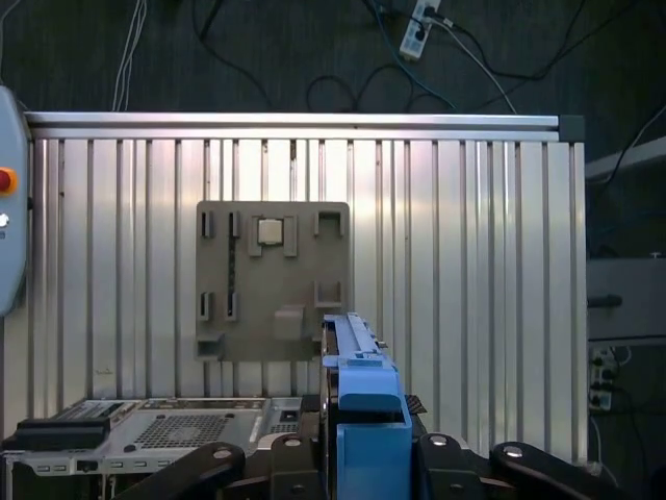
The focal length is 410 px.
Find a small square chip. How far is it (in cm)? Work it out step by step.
Pixel: (272, 232)
Edge pixels: (270, 219), (270, 245)
Size in the image = 245 - 219 = 26 px
Physical size: about 3.5 cm
Distance = focal length * physical size / size in the image = 410 * 3.5 / 26 = 55.2 cm
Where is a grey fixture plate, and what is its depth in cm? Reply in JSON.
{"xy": [273, 279], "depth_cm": 56.2}
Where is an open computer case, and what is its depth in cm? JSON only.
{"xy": [157, 427], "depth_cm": 45.5}
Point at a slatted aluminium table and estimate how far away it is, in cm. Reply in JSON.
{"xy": [468, 261], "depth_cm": 58.0}
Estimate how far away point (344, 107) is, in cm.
142.6
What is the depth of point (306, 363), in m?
0.571
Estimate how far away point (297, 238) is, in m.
0.561
